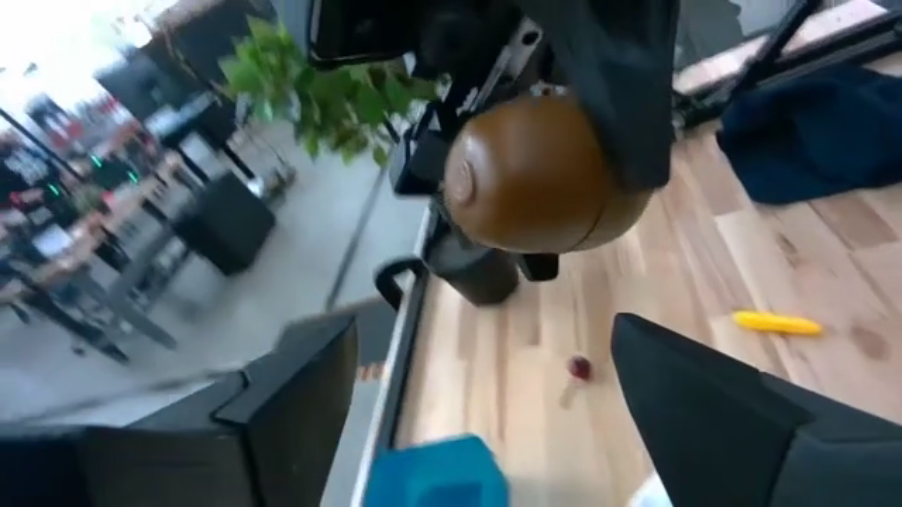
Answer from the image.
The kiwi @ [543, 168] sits 11.9cm from the camera.
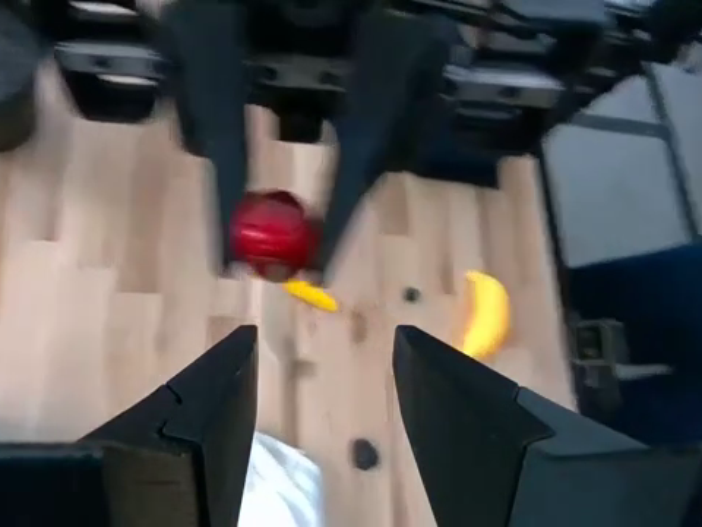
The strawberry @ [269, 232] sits 11.7cm from the camera.
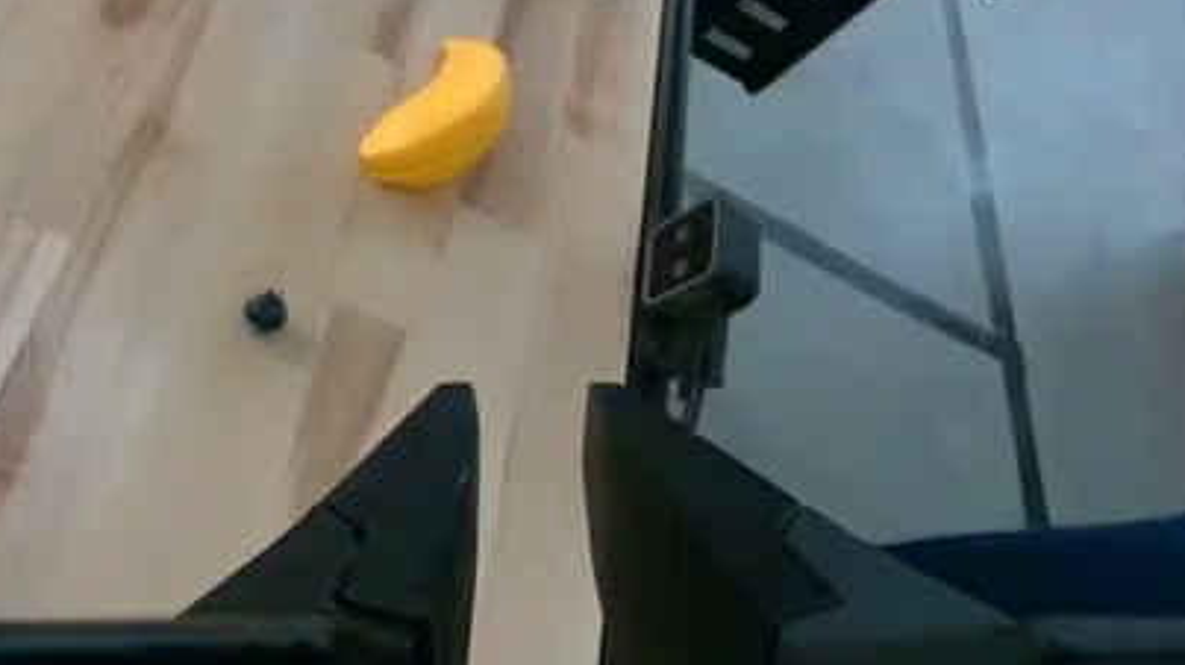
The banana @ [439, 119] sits 39.3cm from the camera.
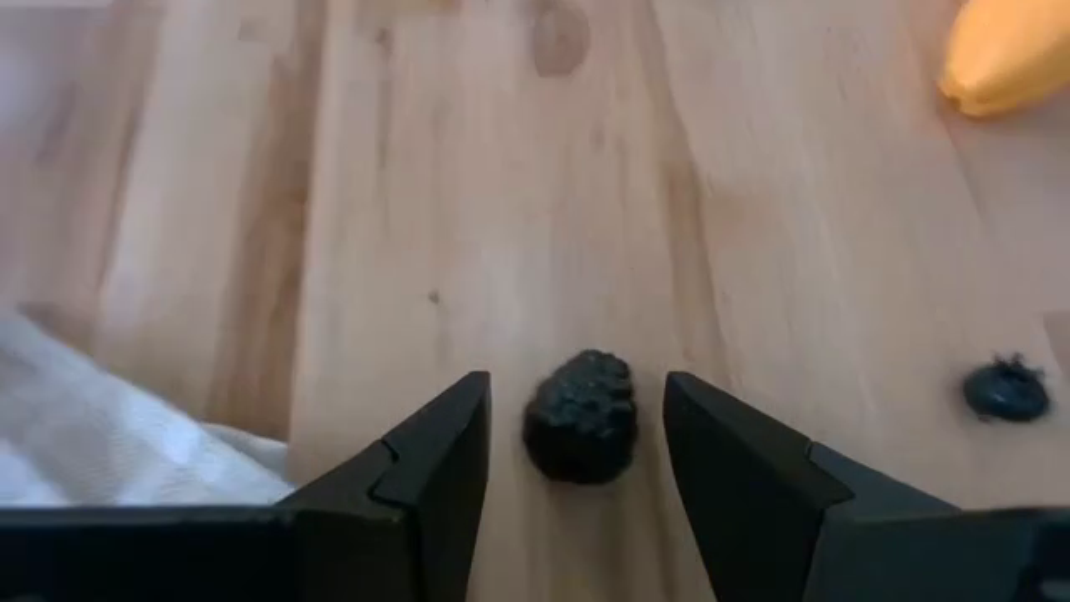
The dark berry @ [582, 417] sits 10.6cm from the camera.
